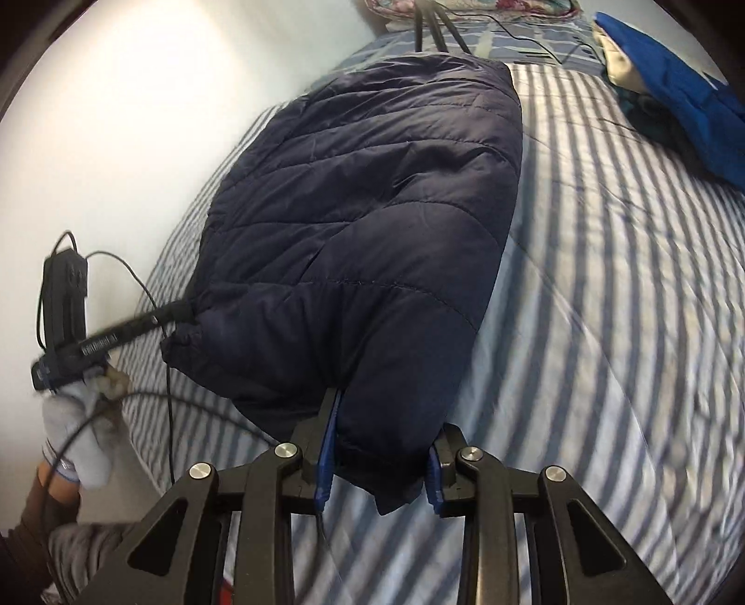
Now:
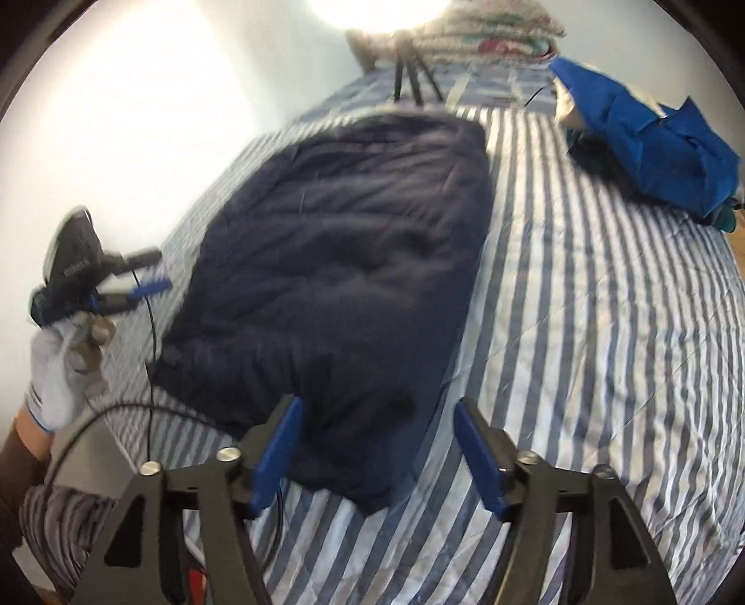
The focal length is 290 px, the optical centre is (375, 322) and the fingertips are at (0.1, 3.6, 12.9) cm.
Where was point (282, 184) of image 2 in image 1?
[291, 139]
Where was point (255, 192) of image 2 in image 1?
[262, 151]
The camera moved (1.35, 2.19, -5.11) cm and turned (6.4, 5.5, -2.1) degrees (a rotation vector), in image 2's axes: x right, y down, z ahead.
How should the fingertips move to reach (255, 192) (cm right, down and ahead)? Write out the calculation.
Same point in image 1: (262, 151)
Lens distortion: too large to triangulate
Estimated depth ~ 27.2 cm
Right of the camera ~ -13.0 cm
Down from the camera ~ -14.1 cm
From the fingertips = (right, down, depth) - fingertips = (-13.0, -14.1, 27.2) - (0.1, 3.6, 12.9) = (-13.1, -17.7, 14.3) cm
Between the fingers? no
